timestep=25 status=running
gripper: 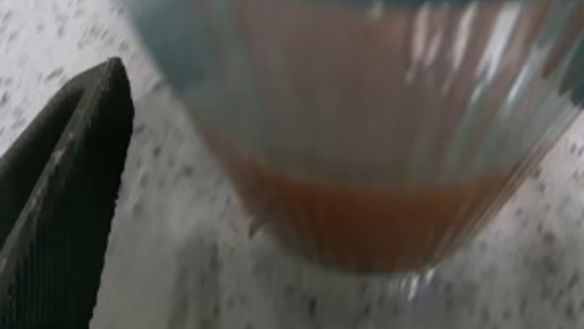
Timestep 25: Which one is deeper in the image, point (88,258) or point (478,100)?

point (88,258)

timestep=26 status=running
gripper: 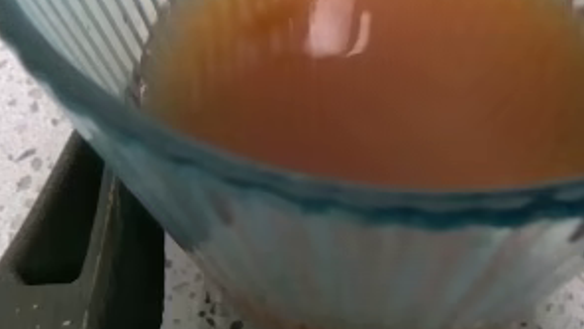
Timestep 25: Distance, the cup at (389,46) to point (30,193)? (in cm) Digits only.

6.0

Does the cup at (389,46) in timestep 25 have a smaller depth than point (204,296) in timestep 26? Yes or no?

yes

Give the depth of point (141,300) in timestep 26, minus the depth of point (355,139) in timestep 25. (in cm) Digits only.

2.0

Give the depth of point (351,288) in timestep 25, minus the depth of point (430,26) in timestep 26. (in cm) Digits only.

2.8

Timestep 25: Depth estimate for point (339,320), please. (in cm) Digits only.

14.4

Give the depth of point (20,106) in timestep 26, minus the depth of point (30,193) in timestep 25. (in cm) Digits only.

8.6

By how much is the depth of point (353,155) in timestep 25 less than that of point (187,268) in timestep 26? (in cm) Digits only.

7.6

